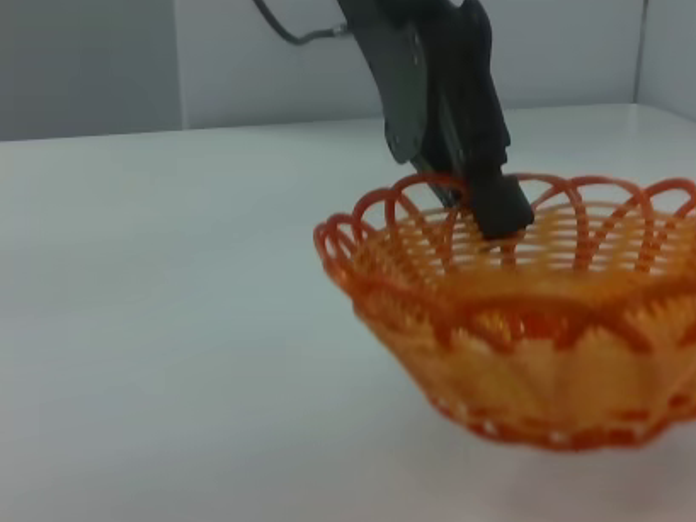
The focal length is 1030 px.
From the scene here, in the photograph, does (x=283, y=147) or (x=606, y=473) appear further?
(x=283, y=147)

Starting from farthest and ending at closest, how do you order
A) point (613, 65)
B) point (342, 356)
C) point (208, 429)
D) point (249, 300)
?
point (613, 65) → point (249, 300) → point (342, 356) → point (208, 429)

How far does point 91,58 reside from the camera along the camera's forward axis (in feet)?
3.537

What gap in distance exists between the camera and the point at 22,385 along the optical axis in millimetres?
424

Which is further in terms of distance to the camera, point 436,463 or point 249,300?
point 249,300

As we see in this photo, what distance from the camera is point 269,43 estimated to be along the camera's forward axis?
0.829 meters

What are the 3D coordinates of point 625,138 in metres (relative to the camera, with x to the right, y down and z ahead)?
(0.214, -0.095, 0.798)

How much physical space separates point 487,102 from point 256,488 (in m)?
0.164

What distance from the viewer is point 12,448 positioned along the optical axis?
0.379 metres

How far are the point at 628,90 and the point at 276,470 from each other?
2.151 feet

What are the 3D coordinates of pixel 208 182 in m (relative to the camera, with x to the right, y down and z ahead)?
(-0.094, -0.053, 0.693)

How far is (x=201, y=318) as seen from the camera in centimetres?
48.4

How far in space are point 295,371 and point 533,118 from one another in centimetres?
49.6

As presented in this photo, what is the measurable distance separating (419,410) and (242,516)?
0.093 metres

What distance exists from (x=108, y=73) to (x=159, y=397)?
0.740 metres

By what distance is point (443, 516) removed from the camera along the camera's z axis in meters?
0.339

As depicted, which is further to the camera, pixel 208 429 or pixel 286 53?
pixel 286 53

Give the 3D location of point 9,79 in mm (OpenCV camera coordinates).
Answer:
(-349, -188, 1071)

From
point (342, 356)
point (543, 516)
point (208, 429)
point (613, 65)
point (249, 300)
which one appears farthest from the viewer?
point (613, 65)

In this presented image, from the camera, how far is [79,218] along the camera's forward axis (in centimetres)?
62.0

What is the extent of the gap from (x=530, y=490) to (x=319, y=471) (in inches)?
2.88

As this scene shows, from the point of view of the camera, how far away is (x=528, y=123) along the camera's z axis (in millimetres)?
846

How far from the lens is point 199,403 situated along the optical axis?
0.409m
